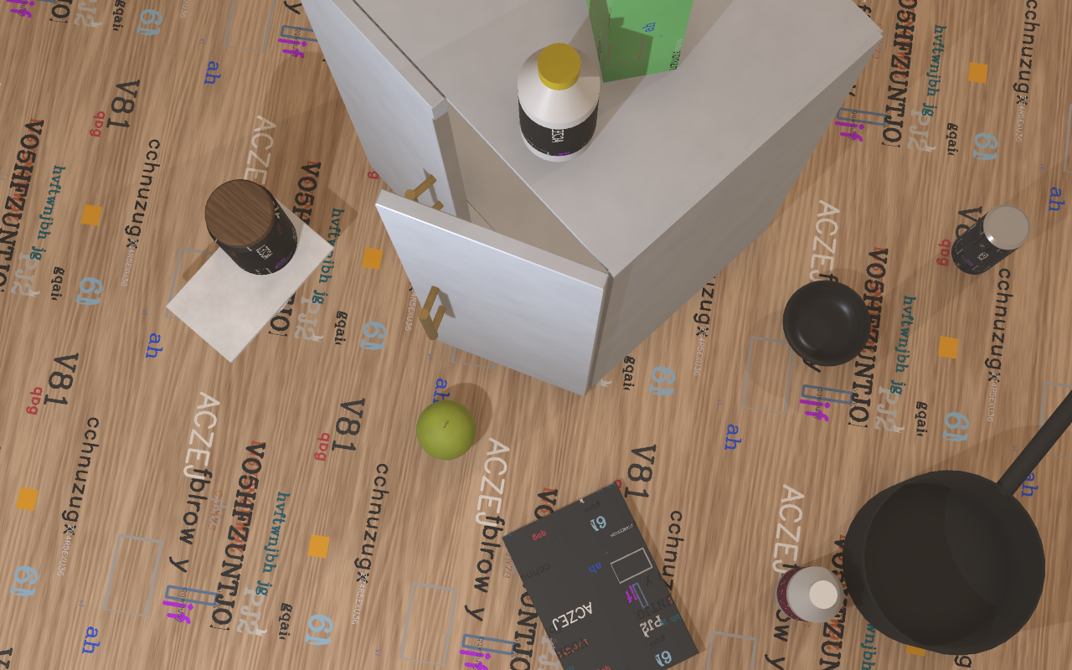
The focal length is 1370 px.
Let me know the depth of point <950, 580>. Answer in m. Format: JSON
Answer: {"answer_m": 1.60}
Compute the depth of the can near <991, 239> in camera coordinates. Answer in m. Format: JSON
Answer: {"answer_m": 1.54}
So how far away from us is the pot near <951, 554> in this picture (m)? Format: JSON
Answer: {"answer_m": 1.60}
